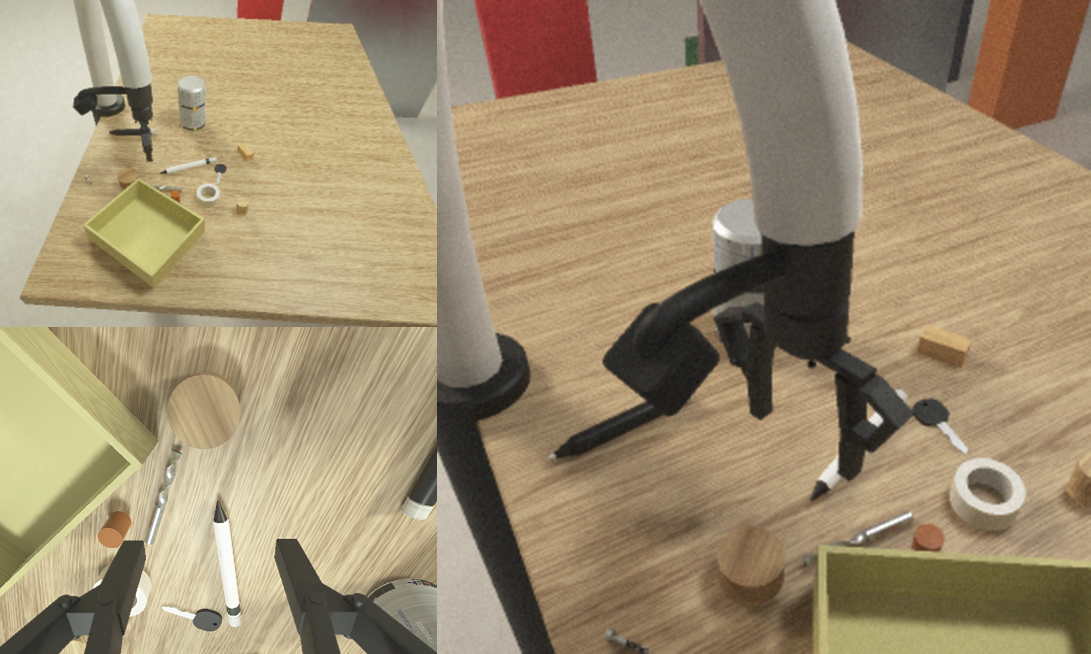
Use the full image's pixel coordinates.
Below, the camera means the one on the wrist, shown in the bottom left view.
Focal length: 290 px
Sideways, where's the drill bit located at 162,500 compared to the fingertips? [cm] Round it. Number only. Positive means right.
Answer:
-3
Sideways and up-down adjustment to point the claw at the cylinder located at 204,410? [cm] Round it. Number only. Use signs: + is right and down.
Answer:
0, -5
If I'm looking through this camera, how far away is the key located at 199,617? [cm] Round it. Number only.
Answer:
28
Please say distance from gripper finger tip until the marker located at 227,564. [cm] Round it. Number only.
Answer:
10
